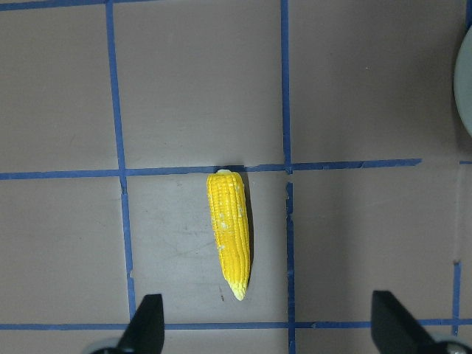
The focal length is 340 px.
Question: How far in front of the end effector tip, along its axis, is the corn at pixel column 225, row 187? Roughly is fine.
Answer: 29 cm

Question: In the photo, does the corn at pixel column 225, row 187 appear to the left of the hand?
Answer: yes

